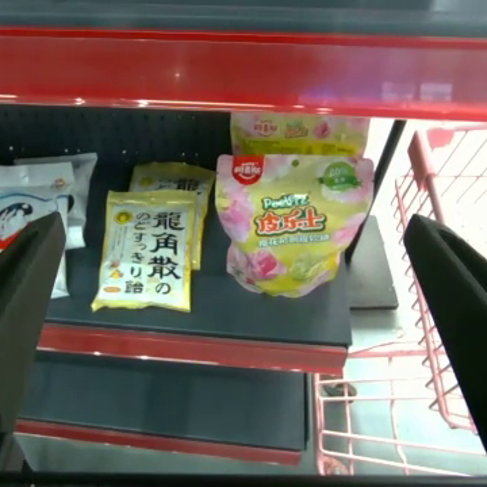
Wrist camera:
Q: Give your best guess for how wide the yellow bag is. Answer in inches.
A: 5 inches
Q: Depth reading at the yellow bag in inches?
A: 25 inches
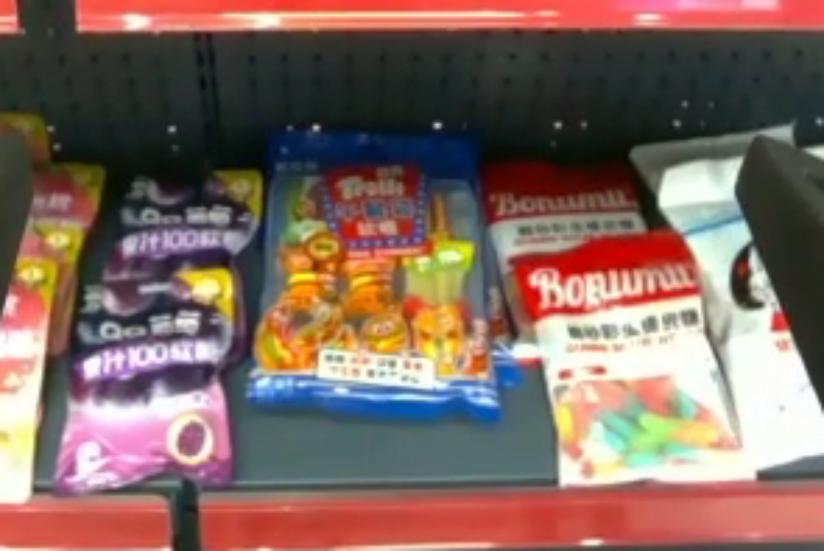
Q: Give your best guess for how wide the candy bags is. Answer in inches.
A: 6 inches
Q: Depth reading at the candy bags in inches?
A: 25 inches
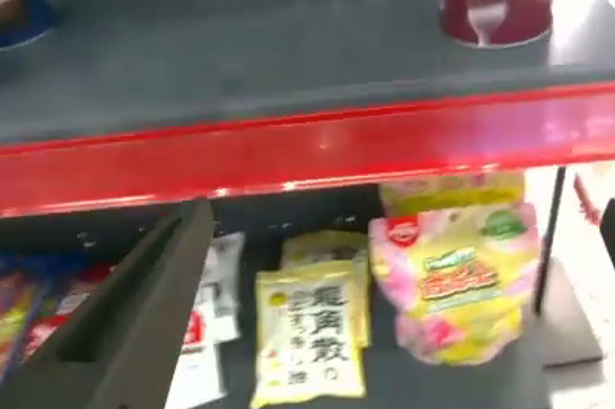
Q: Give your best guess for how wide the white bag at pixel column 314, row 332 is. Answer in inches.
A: 5 inches
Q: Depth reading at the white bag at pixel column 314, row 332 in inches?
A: 25 inches
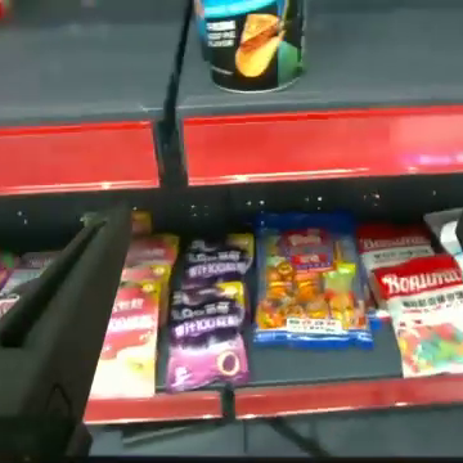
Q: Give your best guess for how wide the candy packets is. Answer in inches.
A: 6 inches
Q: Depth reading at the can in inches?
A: 9 inches
